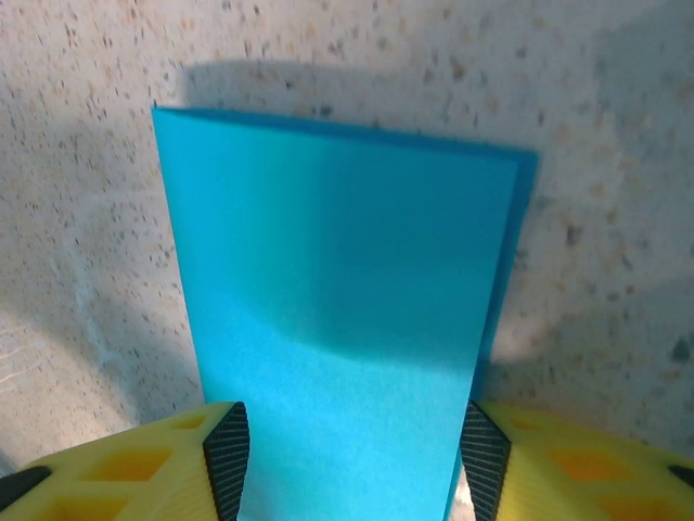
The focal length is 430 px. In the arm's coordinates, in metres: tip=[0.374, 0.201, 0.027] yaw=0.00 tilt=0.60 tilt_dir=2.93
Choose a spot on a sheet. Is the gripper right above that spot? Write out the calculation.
Sheet: pixel (342, 293)
Where the gripper would land: (387, 389)
Offset right in the image: about -0.012 m
Offset up in the image: about 0.023 m
Image right, in the arm's axes = (cos(yaw), sin(yaw)) = (cos(0.00), sin(0.00)) = (1.000, 0.000)
Image up, in the arm's axes = (-sin(yaw), cos(yaw)) = (0.000, 1.000)
Move = offset right * image right + offset up * image up = -0.012 * (1.000, 0.000) + 0.023 * (0.000, 1.000) = (-0.012, 0.023) m
New position = tip + move = (0.374, 0.201) + (-0.012, 0.023) = (0.362, 0.224) m
Distance to move = sqrt((-0.012)^2 + 0.023^2) = 0.026 m
Lined up (within 0.02 m)? 0.026 >= 0.02, so no
